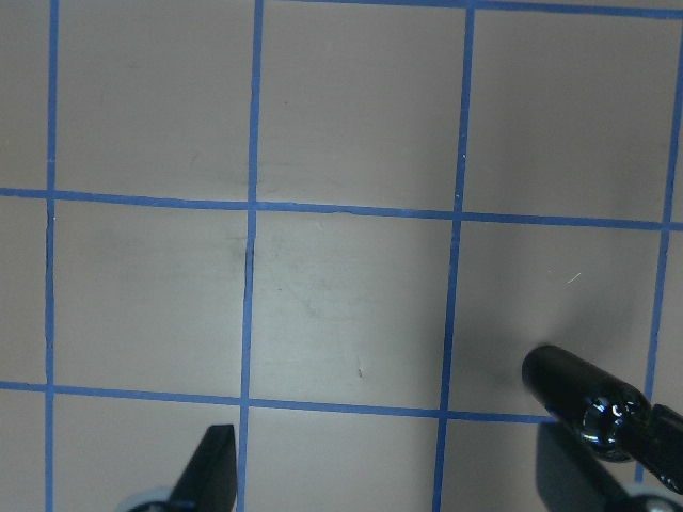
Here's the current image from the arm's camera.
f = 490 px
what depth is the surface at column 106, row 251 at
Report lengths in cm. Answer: 59.3 cm
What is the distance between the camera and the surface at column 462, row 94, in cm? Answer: 56.8 cm
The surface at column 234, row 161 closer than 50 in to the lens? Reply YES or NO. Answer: YES
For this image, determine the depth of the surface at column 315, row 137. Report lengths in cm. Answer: 57.7 cm
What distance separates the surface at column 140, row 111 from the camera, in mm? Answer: 579 mm
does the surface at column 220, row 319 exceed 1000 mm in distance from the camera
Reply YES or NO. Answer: NO
